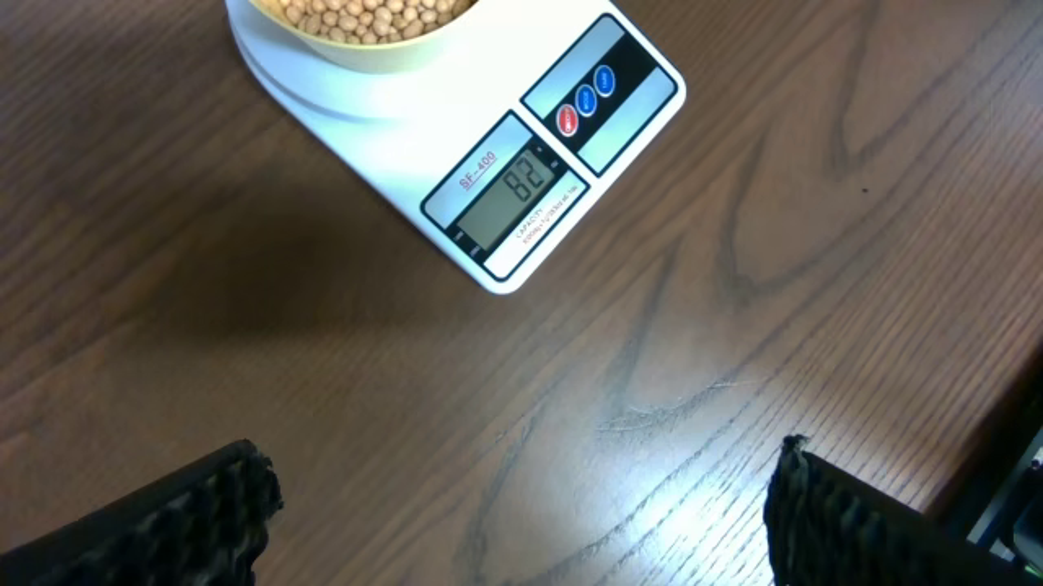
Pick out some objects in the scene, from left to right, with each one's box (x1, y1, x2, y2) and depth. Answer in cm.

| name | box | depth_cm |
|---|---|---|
| white digital kitchen scale | [227, 0, 686, 295] | 26.0 |
| yellow bowl | [249, 0, 491, 73] | 21.5 |

